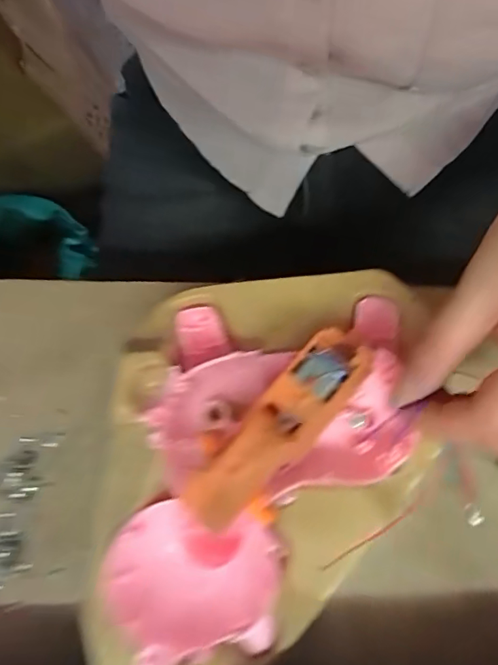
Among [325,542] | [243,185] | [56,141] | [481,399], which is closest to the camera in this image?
[481,399]

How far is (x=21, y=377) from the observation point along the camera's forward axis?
0.32 m

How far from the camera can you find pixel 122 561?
0.791ft

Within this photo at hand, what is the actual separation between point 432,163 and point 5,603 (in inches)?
13.73

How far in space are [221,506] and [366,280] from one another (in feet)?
0.42

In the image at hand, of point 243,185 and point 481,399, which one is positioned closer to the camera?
point 481,399

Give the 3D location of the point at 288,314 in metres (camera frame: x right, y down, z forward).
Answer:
(0.023, -0.011, 0.259)

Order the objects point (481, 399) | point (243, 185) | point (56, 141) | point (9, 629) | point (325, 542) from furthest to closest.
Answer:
point (56, 141) > point (243, 185) > point (9, 629) > point (325, 542) > point (481, 399)

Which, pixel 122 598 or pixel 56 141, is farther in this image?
pixel 56 141

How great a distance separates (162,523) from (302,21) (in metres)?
0.23

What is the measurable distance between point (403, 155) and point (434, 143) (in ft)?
0.07

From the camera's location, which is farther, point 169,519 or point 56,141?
point 56,141

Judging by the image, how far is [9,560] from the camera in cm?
30.2

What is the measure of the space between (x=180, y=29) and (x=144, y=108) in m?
0.23

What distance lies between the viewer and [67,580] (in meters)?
0.29

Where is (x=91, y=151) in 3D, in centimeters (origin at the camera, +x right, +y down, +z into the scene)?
(-27.0, -32.7, 88.6)

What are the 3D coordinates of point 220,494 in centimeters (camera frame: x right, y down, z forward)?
(-0.8, 5.6, 19.0)

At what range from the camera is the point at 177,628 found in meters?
0.24

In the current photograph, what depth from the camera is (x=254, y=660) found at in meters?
0.24

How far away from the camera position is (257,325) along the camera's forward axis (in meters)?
0.26

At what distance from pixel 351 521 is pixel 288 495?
0.097 ft

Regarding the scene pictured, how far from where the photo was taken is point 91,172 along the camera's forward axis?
0.92 m

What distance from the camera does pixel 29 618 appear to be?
11.54 inches
